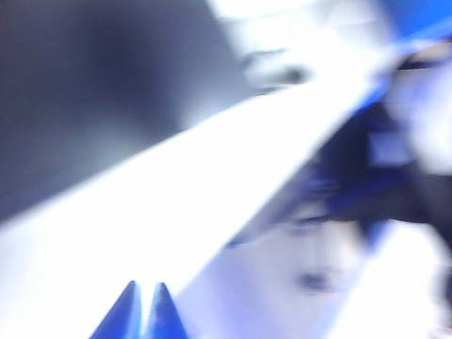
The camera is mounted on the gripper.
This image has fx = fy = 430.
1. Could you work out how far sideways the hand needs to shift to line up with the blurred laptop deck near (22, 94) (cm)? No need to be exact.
Left 6 centimetres
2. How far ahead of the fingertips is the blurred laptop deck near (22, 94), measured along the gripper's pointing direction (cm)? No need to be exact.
Approx. 9 centimetres
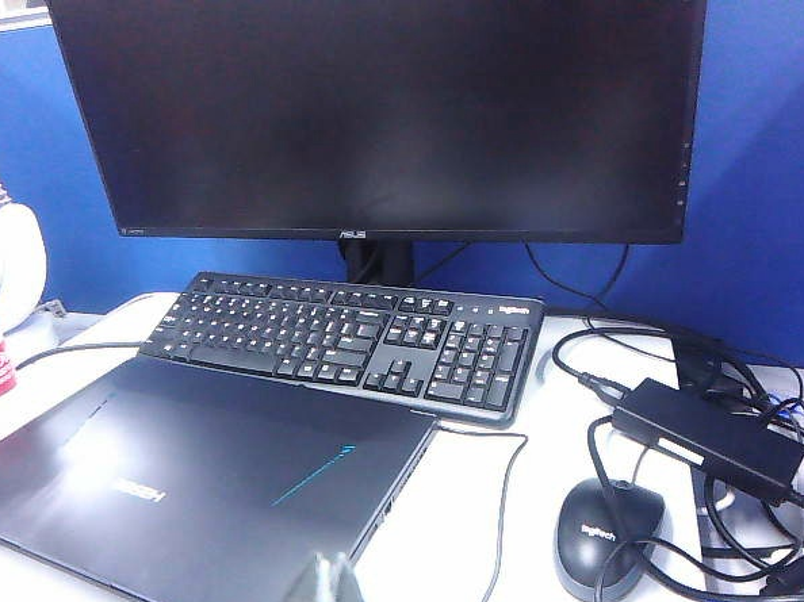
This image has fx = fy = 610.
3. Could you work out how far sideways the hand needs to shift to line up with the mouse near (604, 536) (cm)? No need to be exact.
Right 14 centimetres
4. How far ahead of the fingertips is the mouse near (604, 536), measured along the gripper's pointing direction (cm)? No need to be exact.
Approx. 19 centimetres
